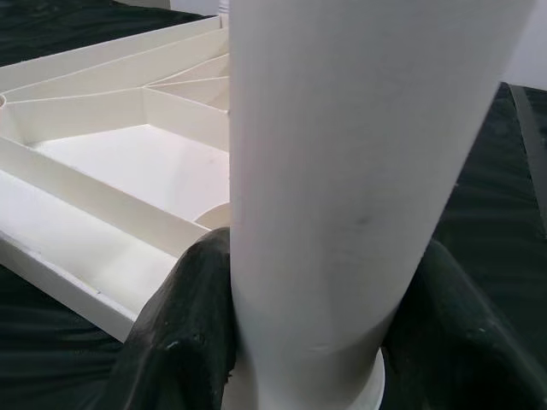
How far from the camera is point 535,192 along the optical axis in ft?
0.905

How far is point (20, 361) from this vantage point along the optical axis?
0.432 ft

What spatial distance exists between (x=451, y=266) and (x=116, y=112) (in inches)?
11.34

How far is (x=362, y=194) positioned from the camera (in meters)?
0.050

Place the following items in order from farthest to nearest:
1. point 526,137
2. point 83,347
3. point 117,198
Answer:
point 526,137
point 117,198
point 83,347

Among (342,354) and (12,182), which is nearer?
(342,354)

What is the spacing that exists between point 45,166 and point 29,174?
20 mm

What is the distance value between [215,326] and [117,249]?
0.439 ft

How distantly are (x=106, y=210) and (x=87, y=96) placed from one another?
0.140 m

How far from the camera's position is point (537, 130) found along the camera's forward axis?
37.3 centimetres

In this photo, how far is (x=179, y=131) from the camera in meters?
0.282

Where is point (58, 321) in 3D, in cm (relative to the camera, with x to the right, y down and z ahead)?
(-9.1, 5.1, 14.5)

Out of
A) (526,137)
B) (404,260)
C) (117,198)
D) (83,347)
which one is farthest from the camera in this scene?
(526,137)

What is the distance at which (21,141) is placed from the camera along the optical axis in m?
0.250

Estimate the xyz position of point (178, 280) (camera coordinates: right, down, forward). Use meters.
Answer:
(-0.017, 0.015, 0.063)

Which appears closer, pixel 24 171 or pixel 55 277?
pixel 55 277

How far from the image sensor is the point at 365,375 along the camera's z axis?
72 millimetres

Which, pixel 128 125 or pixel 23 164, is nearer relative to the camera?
pixel 23 164

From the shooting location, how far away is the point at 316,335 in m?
0.060

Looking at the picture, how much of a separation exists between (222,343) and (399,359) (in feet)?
0.112

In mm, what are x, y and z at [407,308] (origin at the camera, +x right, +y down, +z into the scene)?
(25, 20, 63)

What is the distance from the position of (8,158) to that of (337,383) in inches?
9.36

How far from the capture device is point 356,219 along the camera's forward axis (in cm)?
5.1
